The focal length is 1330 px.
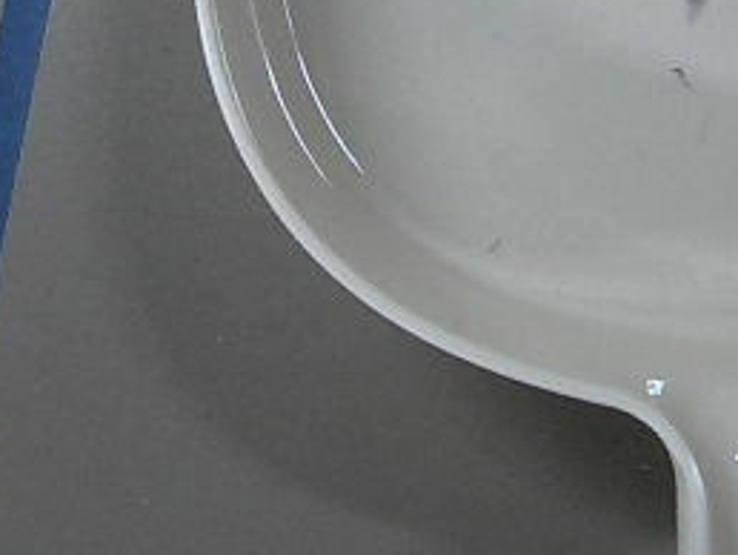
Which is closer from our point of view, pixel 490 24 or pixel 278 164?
pixel 278 164

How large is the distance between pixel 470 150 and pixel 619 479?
0.078 metres

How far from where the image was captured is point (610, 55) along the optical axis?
288mm

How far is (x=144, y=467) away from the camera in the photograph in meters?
0.294

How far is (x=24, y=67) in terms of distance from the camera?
11.72 inches

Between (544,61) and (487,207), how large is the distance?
35 mm

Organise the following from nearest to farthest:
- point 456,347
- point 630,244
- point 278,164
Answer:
point 456,347, point 278,164, point 630,244

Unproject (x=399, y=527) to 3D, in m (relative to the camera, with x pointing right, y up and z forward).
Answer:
(0.007, -0.053, 0.291)

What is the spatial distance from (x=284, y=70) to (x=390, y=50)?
2.3 centimetres

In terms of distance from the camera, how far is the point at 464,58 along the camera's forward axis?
0.290m

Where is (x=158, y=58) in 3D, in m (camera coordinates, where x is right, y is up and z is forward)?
(-0.046, 0.048, 0.296)

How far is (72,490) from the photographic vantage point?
29.5cm

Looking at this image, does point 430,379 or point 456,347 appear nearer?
point 456,347

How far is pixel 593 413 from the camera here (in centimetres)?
28.9

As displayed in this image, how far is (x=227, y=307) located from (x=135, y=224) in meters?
0.027

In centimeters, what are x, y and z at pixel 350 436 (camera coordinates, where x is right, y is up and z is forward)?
(-0.4, -3.4, 29.2)

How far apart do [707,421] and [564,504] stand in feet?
0.192

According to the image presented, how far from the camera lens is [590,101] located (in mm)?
288

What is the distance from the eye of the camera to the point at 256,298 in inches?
11.55

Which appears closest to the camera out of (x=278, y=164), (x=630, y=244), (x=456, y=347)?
(x=456, y=347)

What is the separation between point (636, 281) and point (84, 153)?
0.123 metres

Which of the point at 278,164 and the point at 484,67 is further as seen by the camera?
the point at 484,67

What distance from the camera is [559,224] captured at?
287 mm
